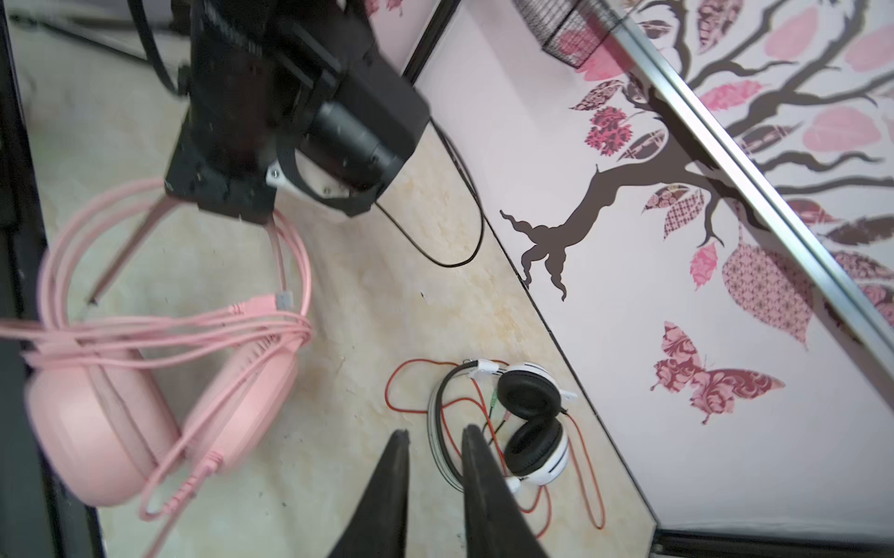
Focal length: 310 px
Is the pale pink headphones beyond where the jaws end up after a 0.1 m advance along their pointing direction? Answer in JSON.
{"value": false}
Up or down, going by the wrist camera, to point the end effector at the pale pink headphones? Answer in JSON.
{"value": "down"}
Before grasping the pale pink headphones, does the gripper need to go left? Answer in JSON.
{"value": true}
